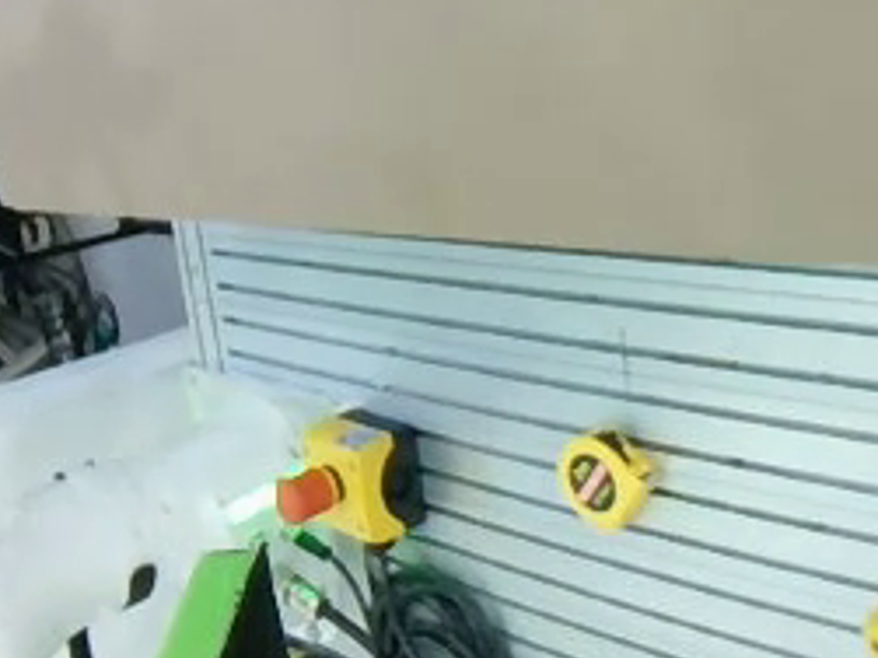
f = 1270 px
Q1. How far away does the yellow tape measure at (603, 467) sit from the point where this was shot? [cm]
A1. ~77.4 cm

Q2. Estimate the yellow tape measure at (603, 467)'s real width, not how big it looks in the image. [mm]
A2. ~61 mm

